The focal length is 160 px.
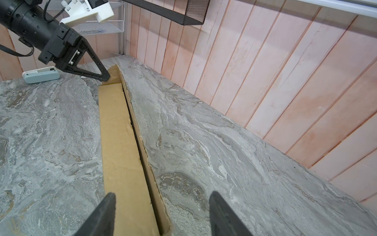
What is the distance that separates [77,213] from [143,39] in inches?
27.69

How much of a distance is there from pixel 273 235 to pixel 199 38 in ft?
1.844

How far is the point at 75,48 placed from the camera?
0.239m

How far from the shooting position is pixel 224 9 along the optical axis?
1.708ft

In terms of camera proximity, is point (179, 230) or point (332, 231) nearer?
point (179, 230)

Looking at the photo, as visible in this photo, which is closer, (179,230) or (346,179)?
(179,230)

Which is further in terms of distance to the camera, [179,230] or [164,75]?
[164,75]

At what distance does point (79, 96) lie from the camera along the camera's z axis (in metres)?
0.490

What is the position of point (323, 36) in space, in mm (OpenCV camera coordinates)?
(318, -184, 436)

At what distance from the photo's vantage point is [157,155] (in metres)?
0.421

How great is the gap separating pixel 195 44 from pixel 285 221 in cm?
55.0

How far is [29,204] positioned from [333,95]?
0.714 meters

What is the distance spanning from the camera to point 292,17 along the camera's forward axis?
0.450 meters

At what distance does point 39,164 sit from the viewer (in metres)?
0.311

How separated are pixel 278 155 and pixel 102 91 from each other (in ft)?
1.772

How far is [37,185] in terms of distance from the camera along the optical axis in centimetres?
28.5

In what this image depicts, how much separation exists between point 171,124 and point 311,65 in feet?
1.326

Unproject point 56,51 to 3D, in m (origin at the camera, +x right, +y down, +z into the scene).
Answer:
(-0.207, -0.098, 0.216)

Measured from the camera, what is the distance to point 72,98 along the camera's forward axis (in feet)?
1.560

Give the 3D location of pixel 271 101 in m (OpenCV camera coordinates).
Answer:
(0.252, -0.049, 0.548)

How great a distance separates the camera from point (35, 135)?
0.351 metres

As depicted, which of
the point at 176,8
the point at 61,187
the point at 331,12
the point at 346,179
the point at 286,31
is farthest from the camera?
the point at 176,8

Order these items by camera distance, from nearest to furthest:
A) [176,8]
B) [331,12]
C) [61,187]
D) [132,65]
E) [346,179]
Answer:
[61,187], [331,12], [346,179], [176,8], [132,65]
